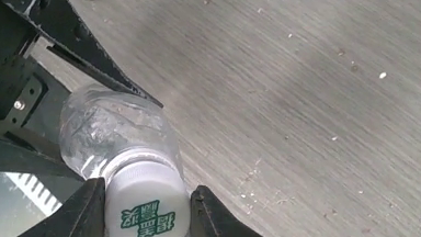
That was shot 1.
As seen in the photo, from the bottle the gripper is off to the right.
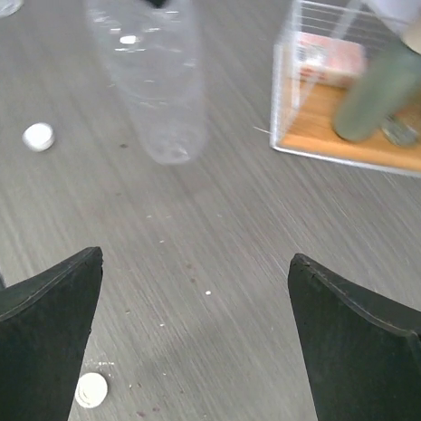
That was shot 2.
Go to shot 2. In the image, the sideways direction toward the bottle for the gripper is right.
